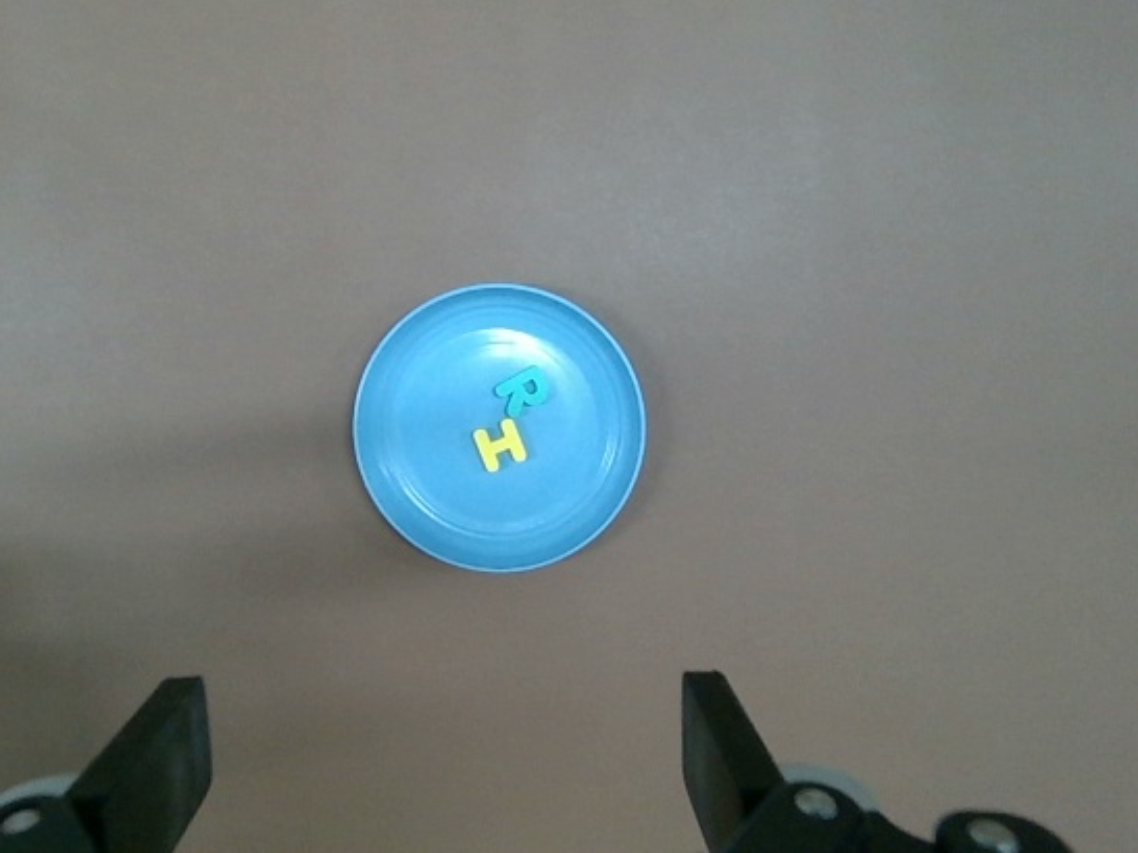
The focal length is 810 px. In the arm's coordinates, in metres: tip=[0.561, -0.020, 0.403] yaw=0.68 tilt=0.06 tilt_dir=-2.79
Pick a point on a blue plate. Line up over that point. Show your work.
Blue plate: at (499, 418)
Going straight down, the gripper lands at: (513, 423)
Gap right in the image ≈ -0.010 m
Gap up in the image ≈ 0.003 m
Image right, in the arm's axes = (cos(yaw), sin(yaw)) = (cos(0.68), sin(0.68)) = (0.778, 0.629)
Image up, in the arm's axes = (-sin(yaw), cos(yaw)) = (-0.629, 0.778)
Move = gap right × image right + gap up × image up = -0.010 × (0.778, 0.629) + 0.003 × (-0.629, 0.778) = (-0.010, -0.004) m
Target = tip + move = (0.561, -0.020) + (-0.010, -0.004) = (0.551, -0.024) m
Distance to move = √((-0.010)² + (-0.004)²) = 0.011 m
Lined up before moving (within 0.02 m)? 0.011 < 0.02, so yes
